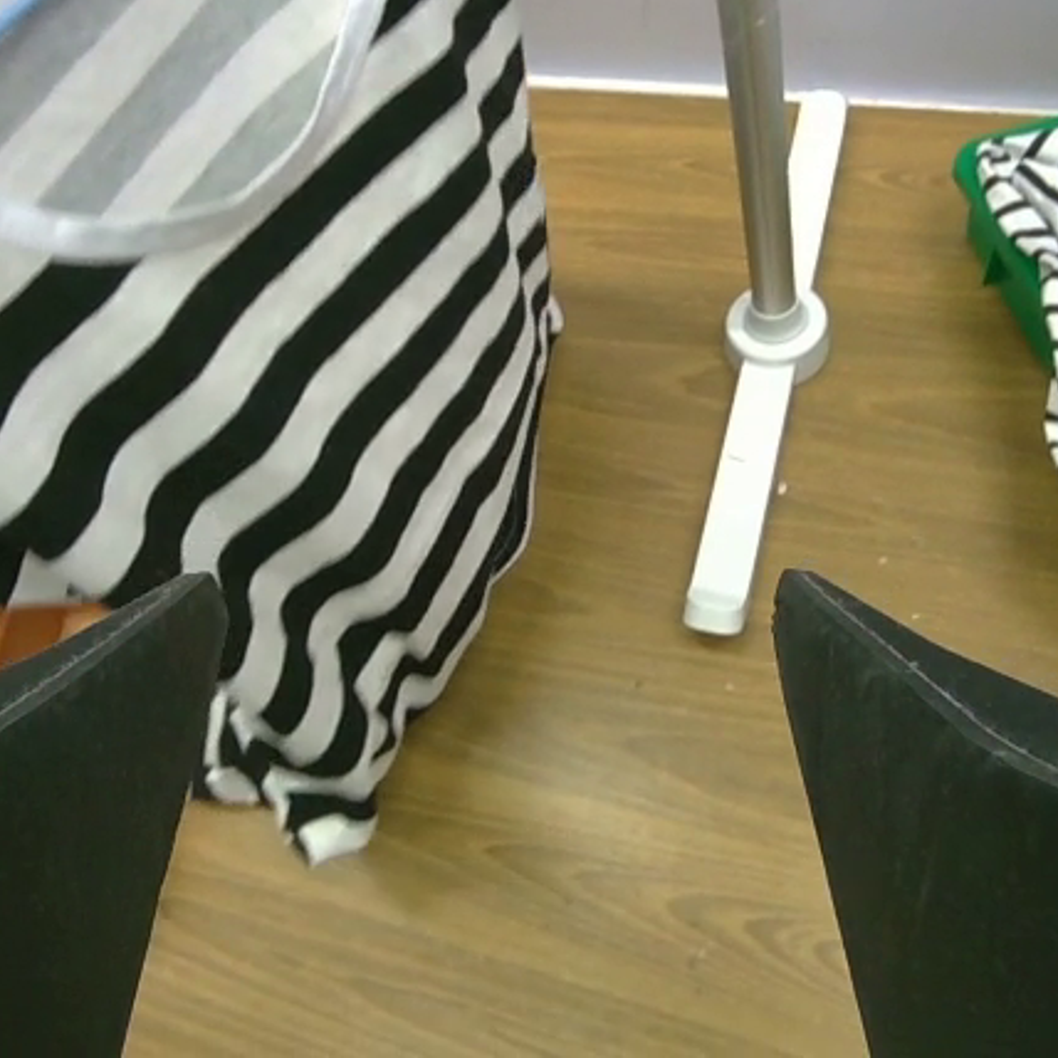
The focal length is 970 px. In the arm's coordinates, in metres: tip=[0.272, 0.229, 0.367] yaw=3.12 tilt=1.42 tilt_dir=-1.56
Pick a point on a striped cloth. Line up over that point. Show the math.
Striped cloth: at (184, 297)
Where the gripper would land: (698, 903)
Gap right in the image ~ -0.117 m
Gap up in the image ~ 0.141 m
Image right, in the arm's axes = (cos(yaw), sin(yaw)) = (cos(3.12), sin(3.12)) = (-1.000, 0.022)
Image up, in the arm's axes = (-sin(yaw), cos(yaw)) = (-0.022, -1.000)
Move = gap right * image right + gap up * image up = -0.117 * (-1.000, 0.022) + 0.141 * (-0.022, -1.000) = (0.114, -0.144) m
Goal = tip + move = (0.272, 0.229) + (0.114, -0.144) = (0.386, 0.085) m
Distance to move = sqrt(0.114**2 + (-0.144)**2) = 0.184 m
Lined up before the move (within 0.02 m)? 0.184 >= 0.02, so no
